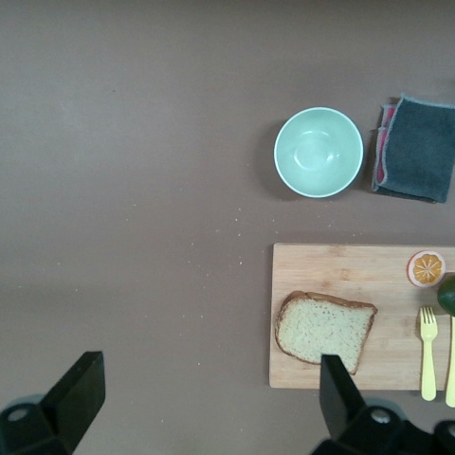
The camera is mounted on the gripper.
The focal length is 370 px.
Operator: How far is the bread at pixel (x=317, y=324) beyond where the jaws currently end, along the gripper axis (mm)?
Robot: The bread at pixel (x=317, y=324) lies ahead of the gripper tips, along the gripper axis, by 377 mm.
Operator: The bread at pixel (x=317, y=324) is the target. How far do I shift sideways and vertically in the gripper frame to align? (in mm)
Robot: The alignment correction needed for the bread at pixel (x=317, y=324) in the gripper frame is 131 mm to the right and 129 mm down.
